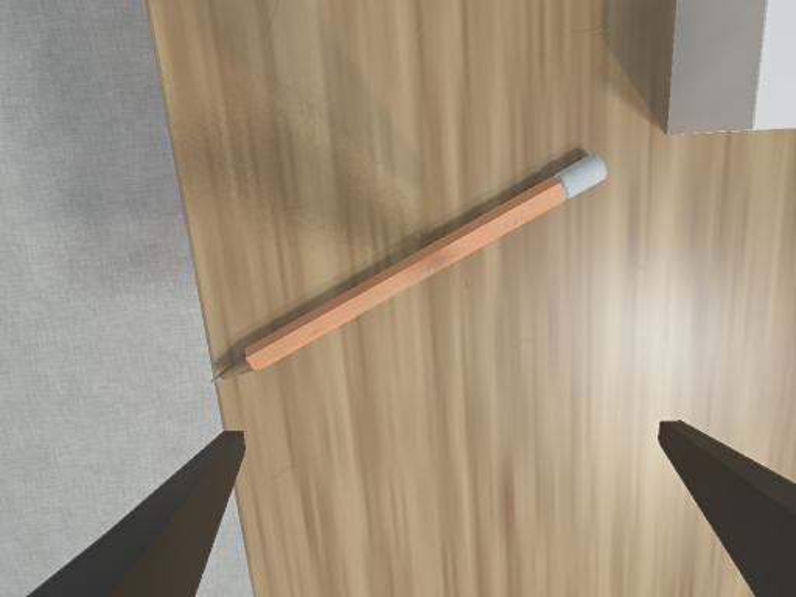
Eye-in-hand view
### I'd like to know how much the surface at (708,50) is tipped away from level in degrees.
90°

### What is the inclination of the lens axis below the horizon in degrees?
75°

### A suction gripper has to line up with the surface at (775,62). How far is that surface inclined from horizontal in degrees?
0°

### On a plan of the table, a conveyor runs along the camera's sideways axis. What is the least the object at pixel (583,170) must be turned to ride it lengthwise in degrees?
29°

